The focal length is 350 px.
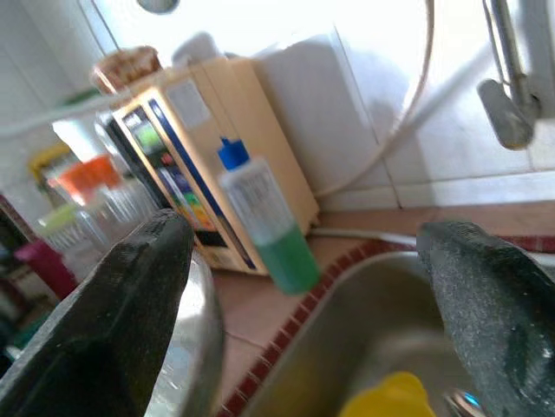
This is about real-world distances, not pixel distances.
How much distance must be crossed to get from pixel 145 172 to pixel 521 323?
501 mm

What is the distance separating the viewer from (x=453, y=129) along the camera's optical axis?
0.40m

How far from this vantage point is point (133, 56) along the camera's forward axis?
1.666 feet

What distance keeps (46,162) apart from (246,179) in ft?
2.03

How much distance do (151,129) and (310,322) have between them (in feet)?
0.99

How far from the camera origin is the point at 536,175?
1.222 feet

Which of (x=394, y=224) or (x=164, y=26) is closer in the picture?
(x=394, y=224)

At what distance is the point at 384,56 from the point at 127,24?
487mm

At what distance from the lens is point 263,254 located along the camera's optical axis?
41.4cm

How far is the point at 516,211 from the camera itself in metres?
0.39

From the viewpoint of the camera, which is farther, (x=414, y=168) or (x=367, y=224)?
(x=367, y=224)

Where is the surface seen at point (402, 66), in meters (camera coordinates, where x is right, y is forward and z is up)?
(0.142, 0.393, 0.156)

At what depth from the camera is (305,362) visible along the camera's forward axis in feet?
1.28

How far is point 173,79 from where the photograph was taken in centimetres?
38.4

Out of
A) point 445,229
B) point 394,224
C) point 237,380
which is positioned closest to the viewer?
point 445,229

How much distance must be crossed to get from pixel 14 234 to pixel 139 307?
3.123ft

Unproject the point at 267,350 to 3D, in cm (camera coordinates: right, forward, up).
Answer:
(-1.1, 37.3, -15.7)

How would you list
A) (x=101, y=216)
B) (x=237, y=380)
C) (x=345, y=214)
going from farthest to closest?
(x=345, y=214) > (x=101, y=216) > (x=237, y=380)

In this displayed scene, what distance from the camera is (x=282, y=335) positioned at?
384mm

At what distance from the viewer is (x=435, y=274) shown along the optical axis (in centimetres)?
9.1

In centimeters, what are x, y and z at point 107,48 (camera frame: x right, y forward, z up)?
(-34.7, 70.8, 31.8)

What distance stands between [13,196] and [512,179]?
0.96 meters

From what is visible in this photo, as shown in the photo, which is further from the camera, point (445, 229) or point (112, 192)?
point (112, 192)
